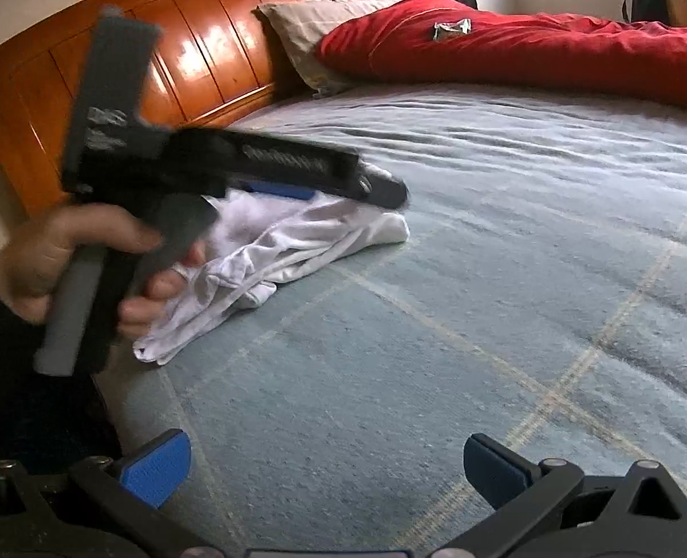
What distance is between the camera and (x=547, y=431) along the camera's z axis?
6.05 inches

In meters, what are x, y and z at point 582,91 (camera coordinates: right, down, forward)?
(0.384, -0.316, 0.569)

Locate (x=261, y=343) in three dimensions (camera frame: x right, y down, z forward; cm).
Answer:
(-4.9, 3.8, 25.2)

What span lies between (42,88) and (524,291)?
111.7 cm

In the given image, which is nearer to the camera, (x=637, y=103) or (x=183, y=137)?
(x=183, y=137)

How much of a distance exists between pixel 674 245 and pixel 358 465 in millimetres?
246

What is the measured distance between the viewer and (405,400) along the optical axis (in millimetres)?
188

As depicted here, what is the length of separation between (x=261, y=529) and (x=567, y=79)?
0.733m

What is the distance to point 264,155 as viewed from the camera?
16.6 centimetres

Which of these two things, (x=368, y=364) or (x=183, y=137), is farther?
(x=368, y=364)

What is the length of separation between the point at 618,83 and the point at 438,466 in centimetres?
65.7

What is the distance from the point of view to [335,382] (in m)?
0.210

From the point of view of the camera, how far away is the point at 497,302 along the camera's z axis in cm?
22.7

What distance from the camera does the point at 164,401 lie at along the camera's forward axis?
23.7 cm

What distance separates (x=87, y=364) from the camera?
19.0 cm

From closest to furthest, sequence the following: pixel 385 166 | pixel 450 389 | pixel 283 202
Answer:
pixel 450 389 → pixel 283 202 → pixel 385 166

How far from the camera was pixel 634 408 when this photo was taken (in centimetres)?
14.7
